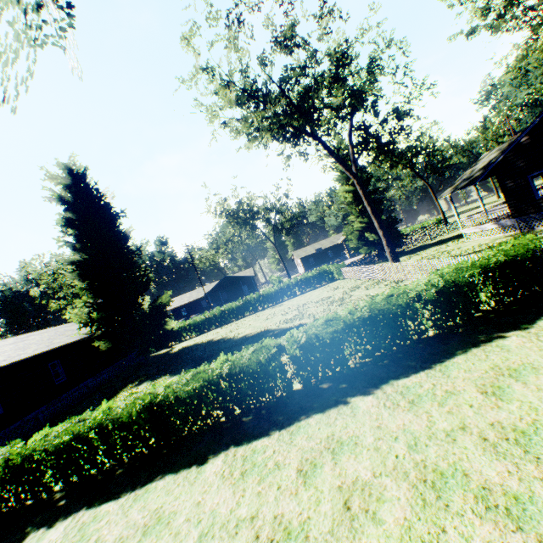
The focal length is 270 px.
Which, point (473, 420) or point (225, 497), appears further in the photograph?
point (225, 497)

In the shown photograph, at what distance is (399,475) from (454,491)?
79 cm

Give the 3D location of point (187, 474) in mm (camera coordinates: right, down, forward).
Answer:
(-2058, 4953, 6617)

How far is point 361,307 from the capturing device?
28.1 ft

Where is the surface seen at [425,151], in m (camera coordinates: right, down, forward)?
(30.56, -23.82, 53.88)

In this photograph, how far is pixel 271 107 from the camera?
58.3 feet

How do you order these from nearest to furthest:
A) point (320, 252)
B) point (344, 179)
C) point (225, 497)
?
point (225, 497), point (344, 179), point (320, 252)

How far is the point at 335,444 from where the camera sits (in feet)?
18.6

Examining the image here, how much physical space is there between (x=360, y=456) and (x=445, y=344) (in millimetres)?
4619

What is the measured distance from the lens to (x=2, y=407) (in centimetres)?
1561

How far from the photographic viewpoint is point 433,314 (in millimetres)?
8352

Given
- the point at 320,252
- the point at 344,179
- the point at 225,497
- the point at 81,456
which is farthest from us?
the point at 320,252

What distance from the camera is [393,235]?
31875 millimetres

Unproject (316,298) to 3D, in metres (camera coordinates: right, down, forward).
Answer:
(4.26, 2.51, 25.45)

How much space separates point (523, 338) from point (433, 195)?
56.5m

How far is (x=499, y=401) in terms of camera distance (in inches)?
201

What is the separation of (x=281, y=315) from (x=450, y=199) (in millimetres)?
18114

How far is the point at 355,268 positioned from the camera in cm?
2580

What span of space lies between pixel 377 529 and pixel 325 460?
5.47 ft

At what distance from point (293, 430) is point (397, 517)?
3.17 meters

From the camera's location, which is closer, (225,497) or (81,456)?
(225,497)

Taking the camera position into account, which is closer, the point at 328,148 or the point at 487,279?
the point at 487,279

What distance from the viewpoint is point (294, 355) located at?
808 cm
